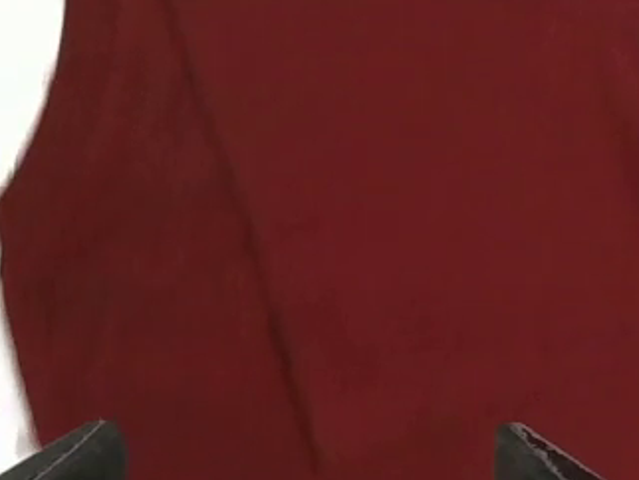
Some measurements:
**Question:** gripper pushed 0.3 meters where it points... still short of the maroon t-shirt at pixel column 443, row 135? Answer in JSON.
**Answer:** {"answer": false}

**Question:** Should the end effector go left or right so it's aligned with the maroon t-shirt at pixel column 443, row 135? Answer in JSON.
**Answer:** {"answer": "right"}

